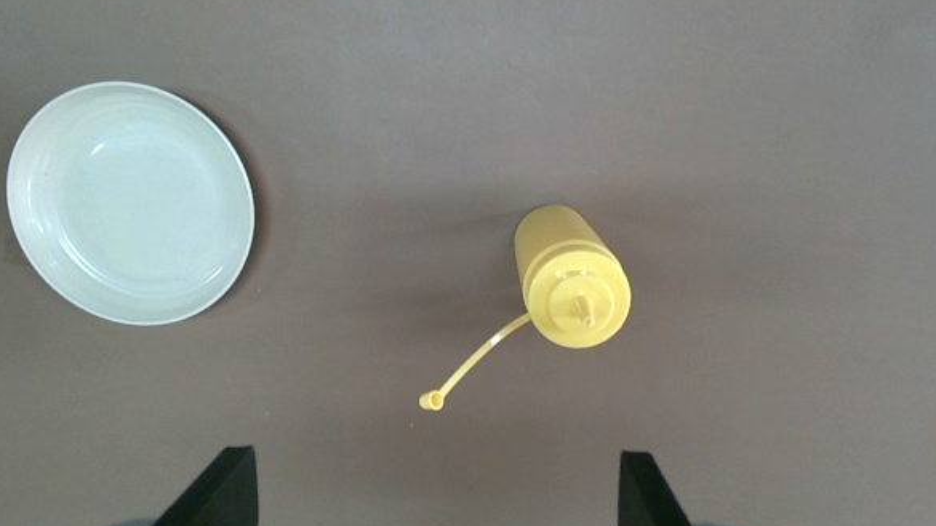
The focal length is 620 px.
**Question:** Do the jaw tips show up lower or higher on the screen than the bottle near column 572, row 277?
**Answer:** lower

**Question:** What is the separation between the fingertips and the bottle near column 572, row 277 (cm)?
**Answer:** approximately 20.7 centimeters

